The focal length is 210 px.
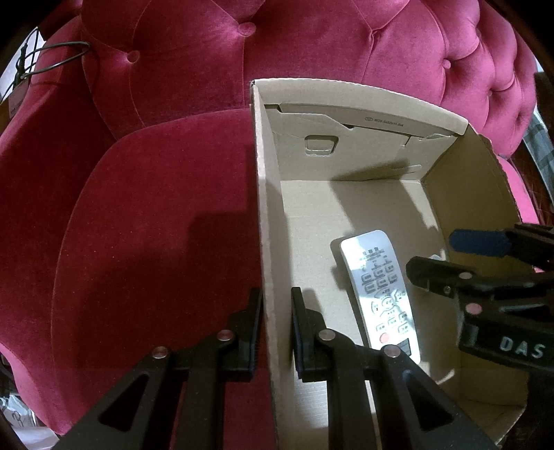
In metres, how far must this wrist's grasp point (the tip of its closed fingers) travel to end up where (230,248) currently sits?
0.079

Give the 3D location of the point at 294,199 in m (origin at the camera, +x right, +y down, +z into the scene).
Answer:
(0.020, -0.040, 0.210)

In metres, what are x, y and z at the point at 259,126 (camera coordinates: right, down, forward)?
(-0.007, -0.058, 0.099)

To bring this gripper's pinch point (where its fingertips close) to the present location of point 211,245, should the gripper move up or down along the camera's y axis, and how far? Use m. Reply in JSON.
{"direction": "up", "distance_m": 0.029}

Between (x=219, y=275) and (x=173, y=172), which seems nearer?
(x=219, y=275)

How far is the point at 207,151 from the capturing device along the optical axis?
9.85 inches

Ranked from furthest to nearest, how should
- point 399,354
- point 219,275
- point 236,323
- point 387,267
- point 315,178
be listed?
point 315,178, point 219,275, point 387,267, point 236,323, point 399,354

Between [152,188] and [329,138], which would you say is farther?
[152,188]

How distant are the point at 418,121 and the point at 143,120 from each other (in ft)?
1.311

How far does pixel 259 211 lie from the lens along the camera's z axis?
0.080m

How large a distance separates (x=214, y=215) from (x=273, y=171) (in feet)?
0.372

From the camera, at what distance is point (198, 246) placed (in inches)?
7.63

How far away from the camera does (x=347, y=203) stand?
0.688ft

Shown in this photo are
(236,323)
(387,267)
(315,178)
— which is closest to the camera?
(236,323)

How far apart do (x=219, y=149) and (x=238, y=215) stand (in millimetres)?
106

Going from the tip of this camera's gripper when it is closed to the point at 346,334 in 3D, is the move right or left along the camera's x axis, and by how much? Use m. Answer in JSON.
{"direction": "right", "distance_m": 0.063}

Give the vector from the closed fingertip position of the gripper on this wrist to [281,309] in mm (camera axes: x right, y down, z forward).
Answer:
(3, -8, -53)

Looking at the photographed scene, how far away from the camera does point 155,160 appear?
24.8cm

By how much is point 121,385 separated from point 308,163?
21.1 cm

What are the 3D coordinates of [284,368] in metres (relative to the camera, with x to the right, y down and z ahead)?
(0.004, 0.048, 0.068)

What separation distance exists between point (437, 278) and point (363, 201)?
0.129 m

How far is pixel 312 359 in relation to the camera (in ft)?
0.227

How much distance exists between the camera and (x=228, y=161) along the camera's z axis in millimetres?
240

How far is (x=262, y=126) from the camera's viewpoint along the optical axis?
0.103 metres

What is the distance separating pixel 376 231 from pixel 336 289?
6.1 cm

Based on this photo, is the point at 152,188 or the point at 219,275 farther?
the point at 152,188

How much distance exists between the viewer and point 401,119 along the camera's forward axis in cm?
13.8
